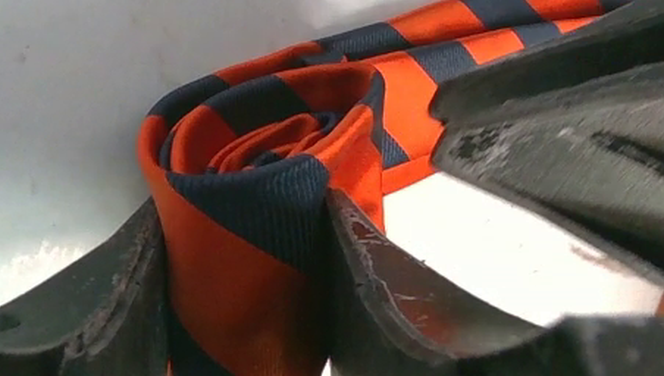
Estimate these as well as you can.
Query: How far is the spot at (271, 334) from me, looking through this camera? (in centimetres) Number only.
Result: 11.8
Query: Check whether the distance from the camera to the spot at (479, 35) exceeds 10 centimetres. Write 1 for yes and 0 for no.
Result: 1
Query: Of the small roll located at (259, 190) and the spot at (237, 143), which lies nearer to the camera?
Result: small roll located at (259, 190)
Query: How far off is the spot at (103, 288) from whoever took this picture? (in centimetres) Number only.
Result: 8.4
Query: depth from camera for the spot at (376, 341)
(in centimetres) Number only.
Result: 8.0
